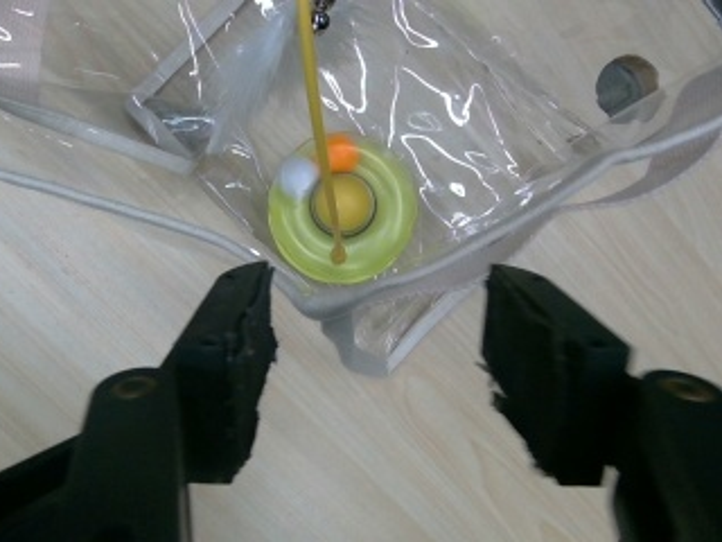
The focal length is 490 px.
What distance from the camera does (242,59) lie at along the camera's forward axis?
12.35 inches

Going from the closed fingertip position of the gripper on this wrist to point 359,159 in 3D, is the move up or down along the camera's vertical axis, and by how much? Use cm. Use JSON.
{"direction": "up", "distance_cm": 7.2}

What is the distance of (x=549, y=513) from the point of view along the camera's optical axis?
37.4cm

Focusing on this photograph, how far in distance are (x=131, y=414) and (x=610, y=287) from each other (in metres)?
0.375

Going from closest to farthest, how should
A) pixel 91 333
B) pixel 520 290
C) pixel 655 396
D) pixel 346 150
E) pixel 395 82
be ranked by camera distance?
pixel 655 396 < pixel 520 290 < pixel 346 150 < pixel 91 333 < pixel 395 82

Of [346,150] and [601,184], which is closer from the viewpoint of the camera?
[346,150]

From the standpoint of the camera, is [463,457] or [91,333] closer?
[91,333]

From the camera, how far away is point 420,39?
1.096ft

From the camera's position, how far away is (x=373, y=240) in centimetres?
29.8

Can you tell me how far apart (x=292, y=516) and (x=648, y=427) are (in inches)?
12.88

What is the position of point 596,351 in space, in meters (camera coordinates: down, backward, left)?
(0.011, -0.070, -0.033)

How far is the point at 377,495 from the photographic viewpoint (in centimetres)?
35.0

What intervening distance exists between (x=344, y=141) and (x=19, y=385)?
26.0 cm

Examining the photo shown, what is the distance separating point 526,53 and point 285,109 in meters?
0.174

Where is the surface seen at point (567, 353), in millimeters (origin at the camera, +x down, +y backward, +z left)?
(12, -74, -30)

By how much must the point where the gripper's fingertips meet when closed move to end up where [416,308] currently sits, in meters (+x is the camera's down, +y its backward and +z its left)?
(0.019, -0.229, -0.035)

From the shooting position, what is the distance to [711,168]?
37.9cm

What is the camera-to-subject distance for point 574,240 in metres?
0.363

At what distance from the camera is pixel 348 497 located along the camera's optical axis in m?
0.346

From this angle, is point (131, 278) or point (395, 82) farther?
point (395, 82)

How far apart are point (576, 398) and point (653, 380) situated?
0.010m

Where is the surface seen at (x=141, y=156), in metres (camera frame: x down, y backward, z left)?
(-0.065, -0.272, 0.125)

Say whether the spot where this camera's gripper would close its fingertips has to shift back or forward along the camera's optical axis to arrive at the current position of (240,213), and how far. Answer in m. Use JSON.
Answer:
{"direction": "forward", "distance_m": 0.207}

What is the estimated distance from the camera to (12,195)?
11.67 inches

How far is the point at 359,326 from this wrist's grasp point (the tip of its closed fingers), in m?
0.225

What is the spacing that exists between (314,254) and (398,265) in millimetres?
69

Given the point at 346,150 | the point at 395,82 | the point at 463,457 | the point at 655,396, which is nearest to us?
the point at 655,396
